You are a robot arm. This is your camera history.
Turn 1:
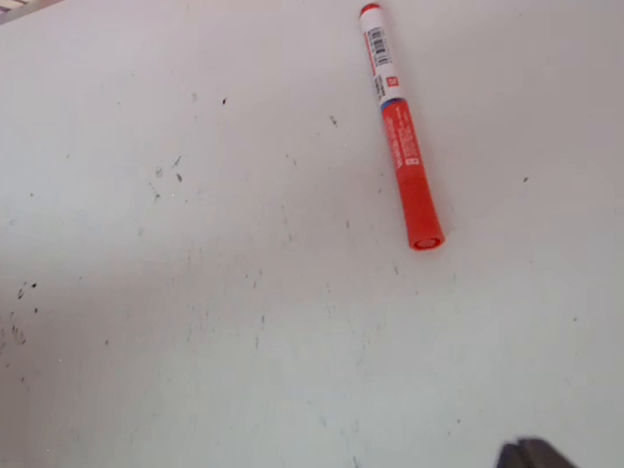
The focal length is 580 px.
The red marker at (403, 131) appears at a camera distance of 31.7 cm.
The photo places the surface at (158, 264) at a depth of 32.5 cm.
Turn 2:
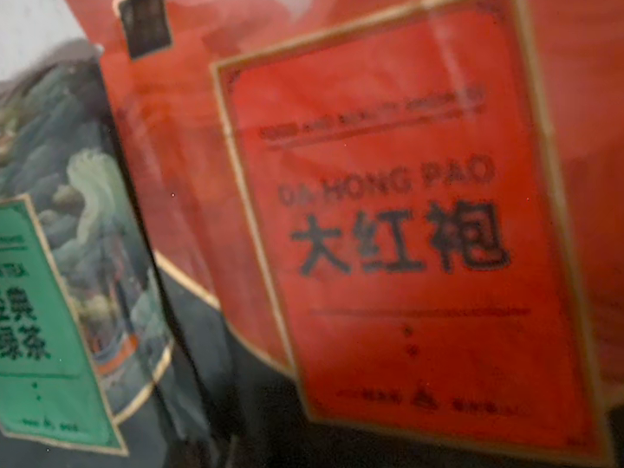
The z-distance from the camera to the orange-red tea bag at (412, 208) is 7.1 cm.
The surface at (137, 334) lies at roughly 10.2 cm from the camera.
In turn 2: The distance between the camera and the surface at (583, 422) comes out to 7.4 cm.
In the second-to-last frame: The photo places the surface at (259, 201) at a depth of 32.8 cm.
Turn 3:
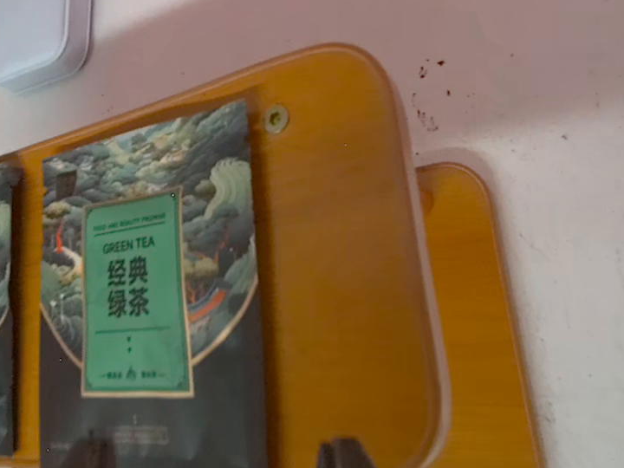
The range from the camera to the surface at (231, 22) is 34.3 cm.
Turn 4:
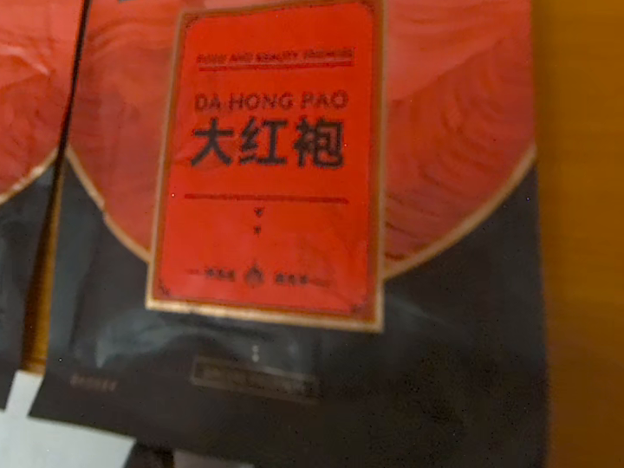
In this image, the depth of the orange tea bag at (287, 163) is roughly 9.6 cm.
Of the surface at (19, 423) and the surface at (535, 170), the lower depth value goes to the surface at (535, 170).
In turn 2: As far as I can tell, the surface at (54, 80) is 8.8 cm from the camera.
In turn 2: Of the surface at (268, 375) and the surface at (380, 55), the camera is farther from the surface at (268, 375).
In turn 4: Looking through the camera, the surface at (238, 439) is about 9.5 cm away.
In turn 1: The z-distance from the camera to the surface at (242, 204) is 33.0 cm.
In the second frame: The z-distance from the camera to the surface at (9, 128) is 9.3 cm.
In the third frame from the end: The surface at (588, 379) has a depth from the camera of 7.2 cm.
